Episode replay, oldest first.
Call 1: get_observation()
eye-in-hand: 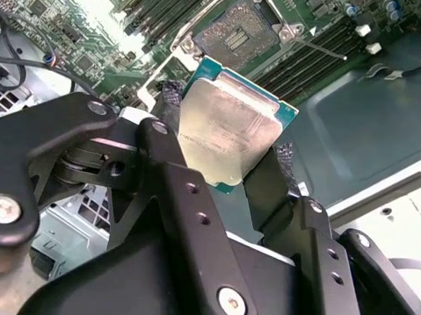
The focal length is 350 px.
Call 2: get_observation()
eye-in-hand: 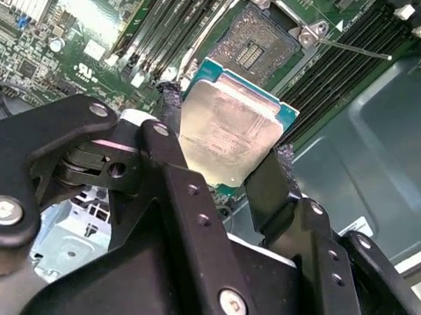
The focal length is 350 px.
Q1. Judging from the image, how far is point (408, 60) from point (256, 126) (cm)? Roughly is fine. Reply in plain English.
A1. Point (256, 126) lies at a distance from point (408, 60) of about 18 cm.

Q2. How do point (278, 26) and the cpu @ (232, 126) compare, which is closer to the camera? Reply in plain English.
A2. Depth-wise, of point (278, 26) and the cpu @ (232, 126), the nearer is the cpu @ (232, 126).

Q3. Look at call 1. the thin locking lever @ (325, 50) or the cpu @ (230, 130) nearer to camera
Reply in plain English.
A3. For the thin locking lever @ (325, 50) versus the cpu @ (230, 130), closer to the camera is the cpu.

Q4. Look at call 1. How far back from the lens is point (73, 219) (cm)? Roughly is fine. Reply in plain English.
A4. The z-distance from the camera to point (73, 219) is 32 cm.

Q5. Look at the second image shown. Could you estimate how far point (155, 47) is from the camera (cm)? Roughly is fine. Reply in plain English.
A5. The scene depth at point (155, 47) is 26 cm.

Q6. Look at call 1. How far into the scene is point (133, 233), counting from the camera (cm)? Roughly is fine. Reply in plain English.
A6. Point (133, 233) lies at roughly 9 cm from the camera.

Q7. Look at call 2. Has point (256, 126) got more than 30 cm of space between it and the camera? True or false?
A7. false

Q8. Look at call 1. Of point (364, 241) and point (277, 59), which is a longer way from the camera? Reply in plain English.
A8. Between point (364, 241) and point (277, 59), the greater distance from the camera belongs to point (277, 59).

